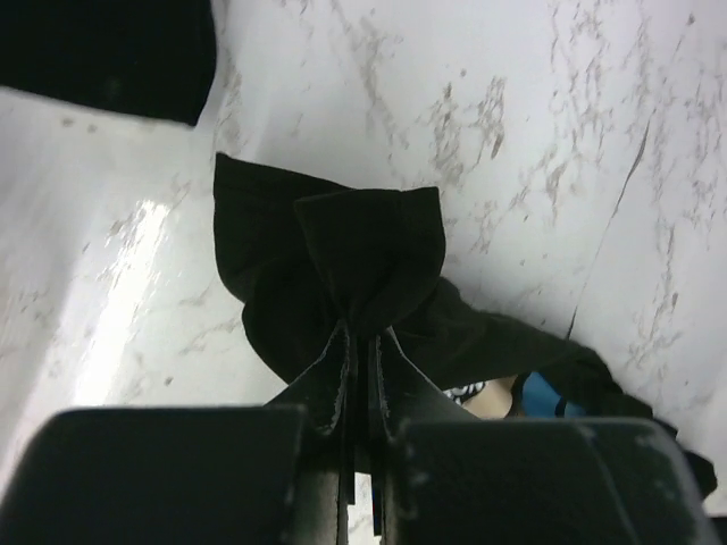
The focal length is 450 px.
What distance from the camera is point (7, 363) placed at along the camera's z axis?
27.4cm

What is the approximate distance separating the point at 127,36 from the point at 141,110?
3.4 centimetres

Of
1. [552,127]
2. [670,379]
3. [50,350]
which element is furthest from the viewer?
[670,379]

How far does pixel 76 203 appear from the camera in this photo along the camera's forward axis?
0.892 feet

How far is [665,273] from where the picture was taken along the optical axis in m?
0.426

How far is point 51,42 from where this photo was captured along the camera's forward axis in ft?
0.657

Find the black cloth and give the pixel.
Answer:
(364,243)

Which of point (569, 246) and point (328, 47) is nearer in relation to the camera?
point (328, 47)

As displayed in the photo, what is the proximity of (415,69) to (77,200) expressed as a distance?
24.2cm

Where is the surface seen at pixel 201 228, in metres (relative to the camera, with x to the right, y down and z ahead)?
(-0.112, -0.030, 0.296)

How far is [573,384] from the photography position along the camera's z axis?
1.274 ft

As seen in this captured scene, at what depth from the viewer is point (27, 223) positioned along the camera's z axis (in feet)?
0.872

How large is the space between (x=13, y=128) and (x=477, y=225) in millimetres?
314

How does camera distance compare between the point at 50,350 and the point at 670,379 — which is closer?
the point at 50,350

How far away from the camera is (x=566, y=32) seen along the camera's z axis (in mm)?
354

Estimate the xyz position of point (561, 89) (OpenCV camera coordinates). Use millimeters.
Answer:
(157, -152, 361)

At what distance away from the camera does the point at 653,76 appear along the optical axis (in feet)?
1.268

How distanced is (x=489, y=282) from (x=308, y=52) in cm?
22.1
